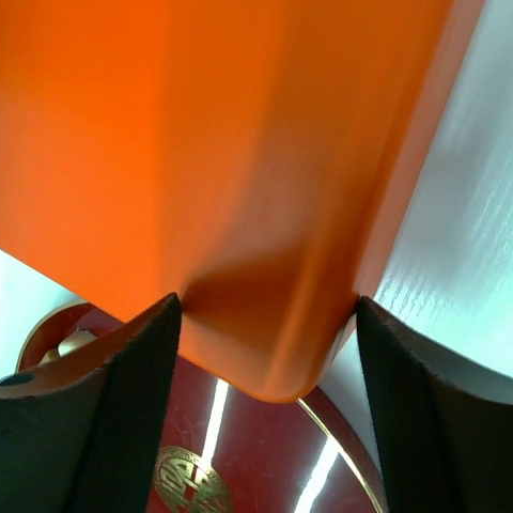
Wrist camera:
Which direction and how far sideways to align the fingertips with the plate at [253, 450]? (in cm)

Left by 1.0 centimeters.

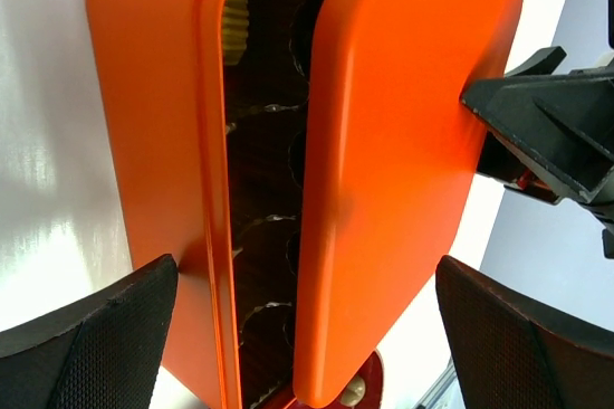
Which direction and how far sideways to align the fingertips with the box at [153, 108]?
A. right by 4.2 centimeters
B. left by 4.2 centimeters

B.

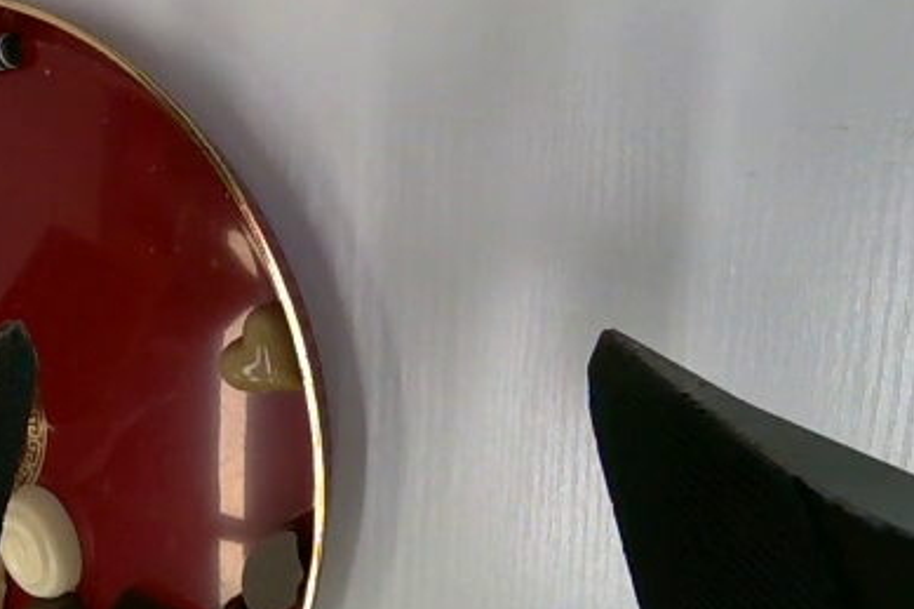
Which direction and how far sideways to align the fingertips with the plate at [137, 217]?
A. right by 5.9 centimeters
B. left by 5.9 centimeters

B.

